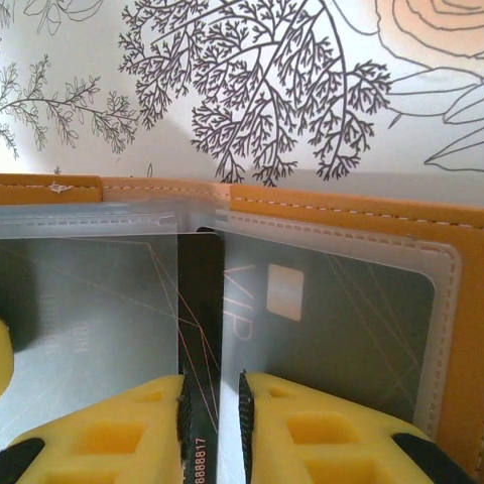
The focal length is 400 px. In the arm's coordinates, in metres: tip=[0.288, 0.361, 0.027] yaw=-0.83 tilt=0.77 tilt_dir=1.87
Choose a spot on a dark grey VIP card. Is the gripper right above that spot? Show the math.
Dark grey VIP card: at (336, 325)
Going straight down, the gripper lands at: (232, 381)
Gap right in the picture: about 0.027 m
Gap up in the picture: about 0.021 m
Picture right, in the arm's axes = (cos(yaw), sin(yaw)) = (cos(-0.83), sin(-0.83)) = (0.675, -0.738)
Picture up, in the arm's axes = (-sin(yaw), cos(yaw)) = (0.738, 0.675)
Move = gap right * picture right + gap up * picture up = 0.027 * (0.675, -0.738) + 0.021 * (0.738, 0.675) = (0.034, -0.006) m
Goal = tip + move = (0.288, 0.361) + (0.034, -0.006) = (0.322, 0.355) m
Distance to move = sqrt(0.034^2 + (-0.006)^2) = 0.035 m
Lined up (within 0.02 m)? 0.035 >= 0.02, so no
